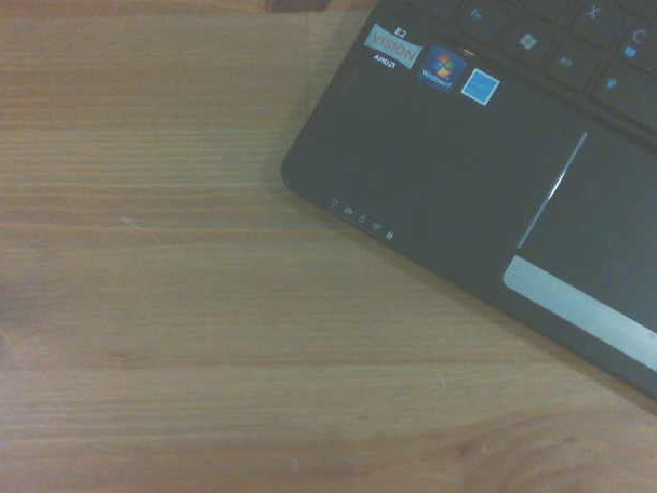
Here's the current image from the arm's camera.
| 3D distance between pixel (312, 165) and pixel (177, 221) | 5.8cm |
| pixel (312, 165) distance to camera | 25.3cm |
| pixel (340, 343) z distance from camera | 25.0cm |
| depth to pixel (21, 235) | 26.1cm |
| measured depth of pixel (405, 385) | 24.7cm |
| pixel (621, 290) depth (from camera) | 24.2cm |
